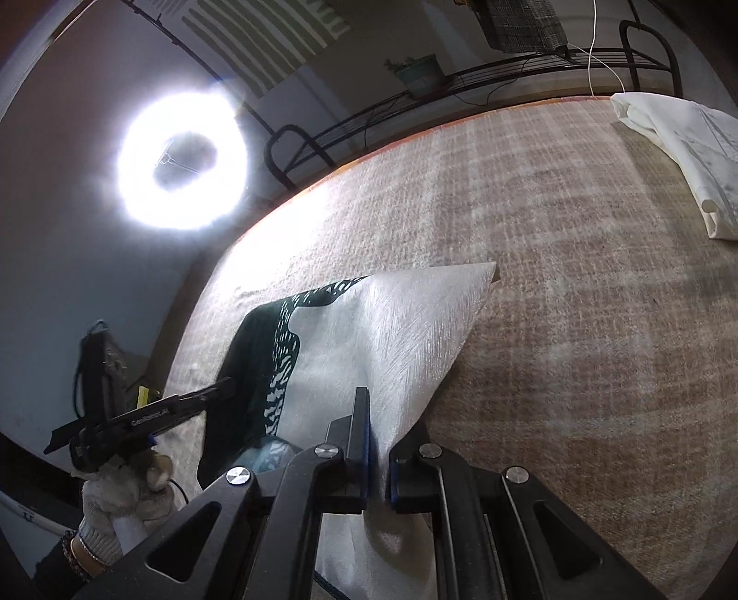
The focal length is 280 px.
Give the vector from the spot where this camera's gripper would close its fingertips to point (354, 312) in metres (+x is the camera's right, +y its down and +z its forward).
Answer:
(-0.010, -0.040, 0.016)

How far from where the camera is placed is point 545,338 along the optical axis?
127 mm

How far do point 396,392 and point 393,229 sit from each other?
177mm

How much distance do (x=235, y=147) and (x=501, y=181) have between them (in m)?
0.505

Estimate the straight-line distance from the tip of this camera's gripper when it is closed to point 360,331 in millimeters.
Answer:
33

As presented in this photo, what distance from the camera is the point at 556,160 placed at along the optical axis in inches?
6.74

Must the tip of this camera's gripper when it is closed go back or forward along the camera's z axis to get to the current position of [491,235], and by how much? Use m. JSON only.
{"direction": "forward", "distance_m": 0.048}

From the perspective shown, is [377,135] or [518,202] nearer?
[518,202]

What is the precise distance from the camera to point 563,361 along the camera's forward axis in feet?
0.380

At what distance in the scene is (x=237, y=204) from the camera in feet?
1.772

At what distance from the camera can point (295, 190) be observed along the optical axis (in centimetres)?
100.1

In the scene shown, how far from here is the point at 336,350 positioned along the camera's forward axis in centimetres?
14.5

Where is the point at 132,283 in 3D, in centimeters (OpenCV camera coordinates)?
(-210.9, -33.0, 182.5)

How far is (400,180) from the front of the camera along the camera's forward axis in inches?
11.10

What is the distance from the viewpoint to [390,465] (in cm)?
7.7

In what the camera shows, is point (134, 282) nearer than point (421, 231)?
No

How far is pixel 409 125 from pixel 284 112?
0.661 metres

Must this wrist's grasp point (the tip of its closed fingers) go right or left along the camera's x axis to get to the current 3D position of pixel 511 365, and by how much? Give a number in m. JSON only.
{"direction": "right", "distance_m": 0.071}

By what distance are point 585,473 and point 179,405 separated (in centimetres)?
26.8

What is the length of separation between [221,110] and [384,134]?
944mm

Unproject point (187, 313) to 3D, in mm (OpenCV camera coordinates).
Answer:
(-1281, -48, 1680)

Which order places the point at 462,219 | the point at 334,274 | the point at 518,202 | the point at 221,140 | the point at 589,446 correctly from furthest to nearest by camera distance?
the point at 221,140, the point at 334,274, the point at 462,219, the point at 518,202, the point at 589,446

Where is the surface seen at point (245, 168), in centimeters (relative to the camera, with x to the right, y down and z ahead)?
(-26.4, -32.0, 49.3)

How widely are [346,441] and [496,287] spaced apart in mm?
125

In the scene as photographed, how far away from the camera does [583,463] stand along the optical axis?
0.286 ft

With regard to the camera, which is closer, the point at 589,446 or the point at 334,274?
the point at 589,446

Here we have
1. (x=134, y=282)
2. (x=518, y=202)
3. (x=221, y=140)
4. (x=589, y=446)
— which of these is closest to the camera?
(x=589, y=446)
